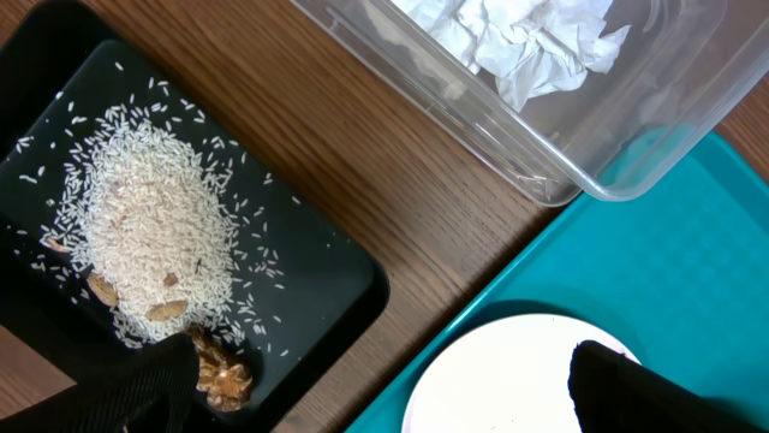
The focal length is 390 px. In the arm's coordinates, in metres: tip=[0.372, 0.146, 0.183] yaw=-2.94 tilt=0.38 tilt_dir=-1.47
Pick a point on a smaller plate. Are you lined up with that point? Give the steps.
Smaller plate: at (493, 386)
Where the gripper would land: (373, 243)
Offset right in the picture ≈ 0.090 m
Offset up in the picture ≈ -0.105 m
Picture right, in the arm's axes = (cos(yaw), sin(yaw)) = (cos(-2.94), sin(-2.94)) = (-0.980, -0.200)
Picture up, in the arm's axes = (-sin(yaw), cos(yaw)) = (0.200, -0.980)
Move = offset right × picture right + offset up × picture up = 0.090 × (-0.980, -0.200) + (-0.105) × (0.200, -0.980) = (-0.109, 0.085) m
New position = tip + move = (0.372, 0.146) + (-0.109, 0.085) = (0.263, 0.231) m
Distance to move = √((-0.109)² + 0.085²) = 0.138 m
Lined up (within 0.02 m)? 0.138 ≥ 0.02, so no
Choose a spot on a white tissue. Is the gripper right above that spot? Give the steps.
White tissue: at (532, 40)
Where the gripper would land: (373, 243)
Offset right in the picture ≈ 0.092 m
Offset up in the picture ≈ 0.128 m
Picture right, in the arm's axes = (cos(yaw), sin(yaw)) = (cos(-2.94), sin(-2.94)) = (-0.980, -0.200)
Picture up, in the arm's axes = (-sin(yaw), cos(yaw)) = (0.200, -0.980)
Move = offset right × picture right + offset up × picture up = 0.092 × (-0.980, -0.200) + 0.128 × (0.200, -0.980) = (-0.065, -0.144) m
New position = tip + move = (0.372, 0.146) + (-0.065, -0.144) = (0.307, 0.002) m
Distance to move = √((-0.065)² + (-0.144)²) = 0.158 m
Lined up (within 0.02 m)? 0.158 ≥ 0.02, so no
